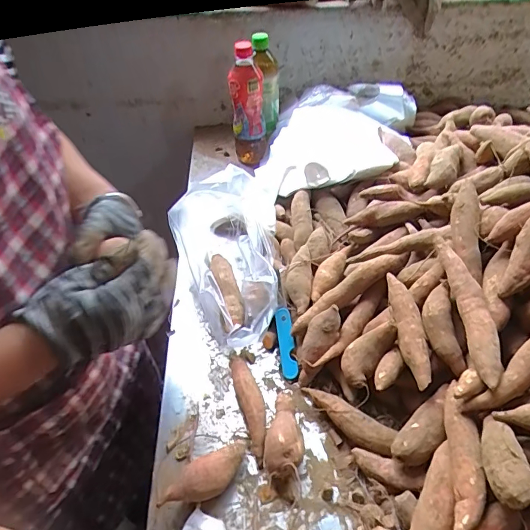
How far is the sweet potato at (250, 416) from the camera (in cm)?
51.6
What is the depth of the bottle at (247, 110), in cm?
82.3
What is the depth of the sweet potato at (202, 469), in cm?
45.4
